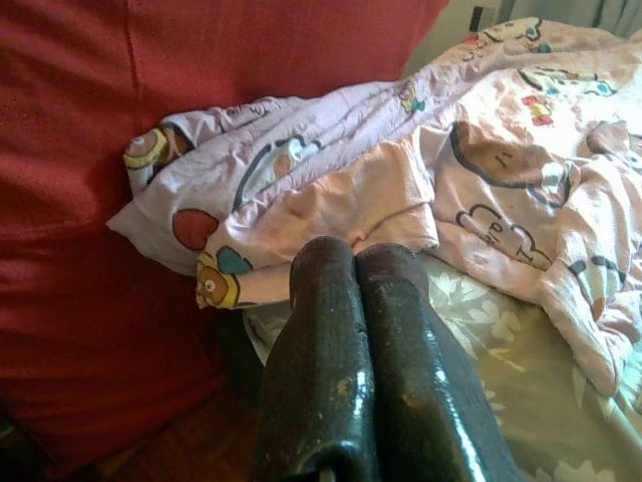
The surface at 285,144 lies at roughly 56.0 centimeters from the camera.
The surface at 584,250 lies at a distance from the surface at 624,256 of about 5.5 centimeters.
The camera is separated from the surface at 26,54 by 35.0 centimeters.
Of the surface at 624,256 and the surface at 35,29, the one with the larger depth is the surface at 624,256.
